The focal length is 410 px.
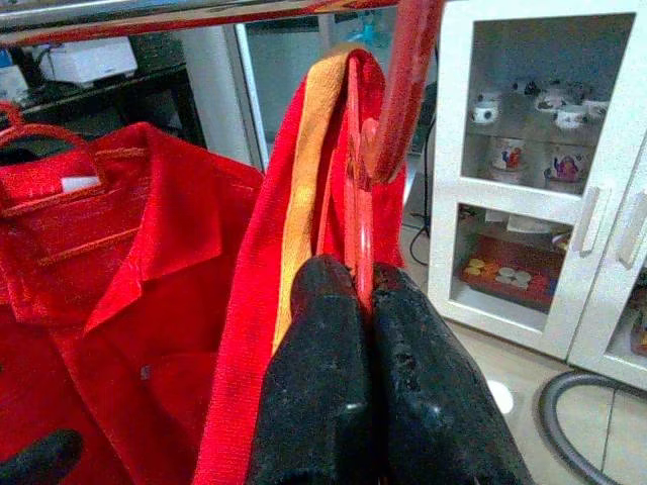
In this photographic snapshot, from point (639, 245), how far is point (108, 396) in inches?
31.03

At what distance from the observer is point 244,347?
0.126 meters

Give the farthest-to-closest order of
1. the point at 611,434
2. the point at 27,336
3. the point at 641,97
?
the point at 611,434, the point at 641,97, the point at 27,336

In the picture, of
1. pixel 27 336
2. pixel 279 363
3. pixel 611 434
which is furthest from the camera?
pixel 611 434

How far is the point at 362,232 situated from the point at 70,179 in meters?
0.291

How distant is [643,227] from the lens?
663 millimetres

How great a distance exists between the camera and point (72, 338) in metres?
0.316

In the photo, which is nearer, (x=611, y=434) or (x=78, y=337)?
(x=78, y=337)

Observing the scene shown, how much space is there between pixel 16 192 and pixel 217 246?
14.6 centimetres

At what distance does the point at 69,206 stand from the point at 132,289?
77mm

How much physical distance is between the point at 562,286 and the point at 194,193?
740 mm

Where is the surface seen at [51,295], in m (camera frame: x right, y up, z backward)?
(-0.204, -0.043, -0.305)

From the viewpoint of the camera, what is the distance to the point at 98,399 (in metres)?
0.334

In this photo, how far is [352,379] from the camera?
59mm

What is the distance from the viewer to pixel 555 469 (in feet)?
2.541

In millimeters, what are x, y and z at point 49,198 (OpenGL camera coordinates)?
(-200, 29, -297)

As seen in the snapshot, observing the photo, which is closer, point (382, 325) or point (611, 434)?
point (382, 325)

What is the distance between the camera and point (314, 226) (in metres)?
0.141

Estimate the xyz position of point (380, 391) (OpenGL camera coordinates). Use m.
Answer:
(0.009, -0.024, -0.064)

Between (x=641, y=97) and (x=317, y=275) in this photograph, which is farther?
(x=641, y=97)

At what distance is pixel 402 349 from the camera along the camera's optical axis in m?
0.064

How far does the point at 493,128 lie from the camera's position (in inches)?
31.69
